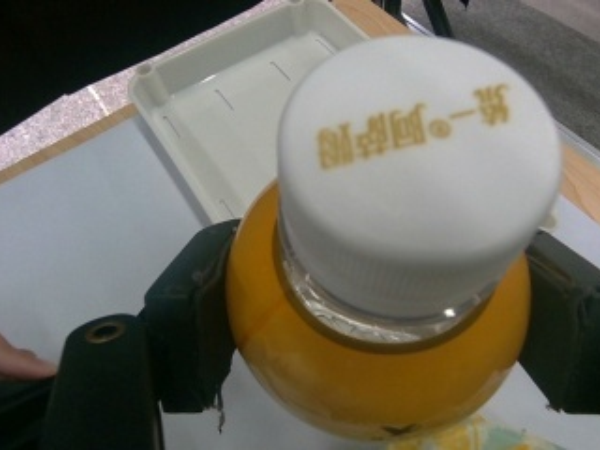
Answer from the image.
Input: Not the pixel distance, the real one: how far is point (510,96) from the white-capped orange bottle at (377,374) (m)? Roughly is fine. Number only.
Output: 0.05
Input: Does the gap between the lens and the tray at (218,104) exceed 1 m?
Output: no
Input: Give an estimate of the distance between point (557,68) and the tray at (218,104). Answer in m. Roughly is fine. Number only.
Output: 1.28
